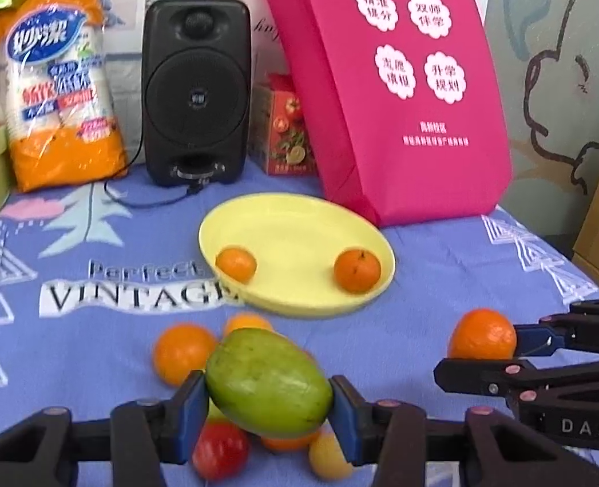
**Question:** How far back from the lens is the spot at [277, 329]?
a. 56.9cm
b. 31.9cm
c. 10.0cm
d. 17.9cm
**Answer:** b. 31.9cm

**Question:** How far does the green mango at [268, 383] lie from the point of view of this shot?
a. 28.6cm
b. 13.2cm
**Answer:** b. 13.2cm

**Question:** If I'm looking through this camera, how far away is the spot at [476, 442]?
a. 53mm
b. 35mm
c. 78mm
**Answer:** c. 78mm

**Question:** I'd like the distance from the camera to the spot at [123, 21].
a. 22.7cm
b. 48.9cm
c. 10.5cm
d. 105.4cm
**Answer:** b. 48.9cm

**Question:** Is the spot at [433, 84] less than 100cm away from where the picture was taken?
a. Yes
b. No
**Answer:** a. Yes

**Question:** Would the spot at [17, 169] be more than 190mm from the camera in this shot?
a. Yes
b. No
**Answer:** a. Yes

